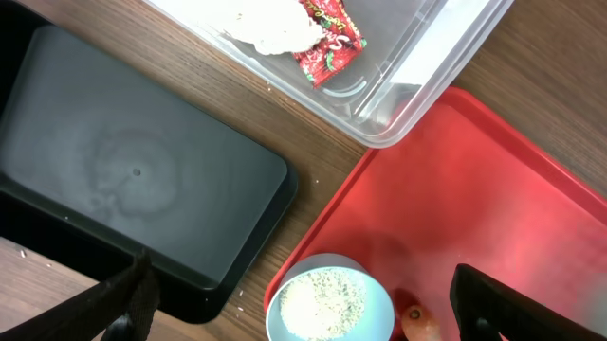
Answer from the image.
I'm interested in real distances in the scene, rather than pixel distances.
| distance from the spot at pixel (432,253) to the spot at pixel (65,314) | 32.5 centimeters |
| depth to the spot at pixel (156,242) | 30.9 centimeters |
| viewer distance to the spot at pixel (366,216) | 31.2 centimeters |
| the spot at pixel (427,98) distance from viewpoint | 18.1 centimeters |
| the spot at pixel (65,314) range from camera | 6.3 centimeters |
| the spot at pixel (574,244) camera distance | 32.7 centimeters |
